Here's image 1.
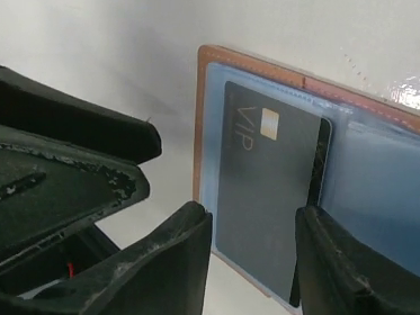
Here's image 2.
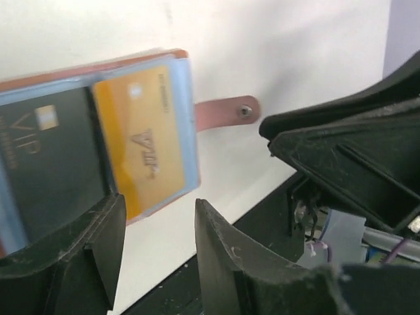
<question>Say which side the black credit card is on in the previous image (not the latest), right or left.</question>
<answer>right</answer>
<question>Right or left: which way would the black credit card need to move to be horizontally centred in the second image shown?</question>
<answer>right</answer>
